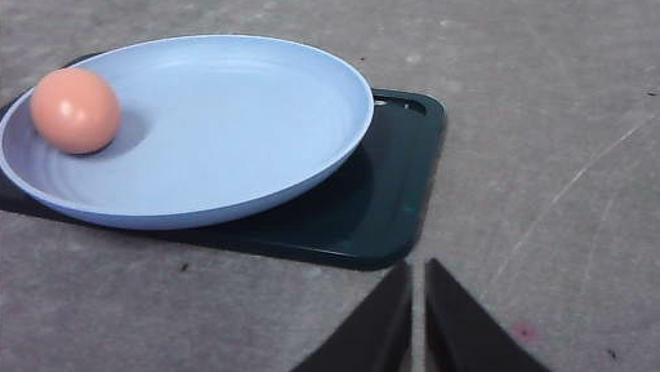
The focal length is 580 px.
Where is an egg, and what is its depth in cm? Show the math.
Position in the image: (74, 105)
Endpoints: (75, 67), (75, 153)
Span in the image = 153 - 67 = 86 px
Real span ≈ 4.9 cm
Distance = focal length * real span / span in the image = 580 * 4.9 / 86 = 33.0 cm
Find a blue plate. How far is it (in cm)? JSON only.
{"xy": [237, 122], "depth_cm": 36.0}
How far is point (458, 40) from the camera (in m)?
0.504
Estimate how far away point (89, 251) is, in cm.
27.7
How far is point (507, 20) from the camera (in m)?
0.551
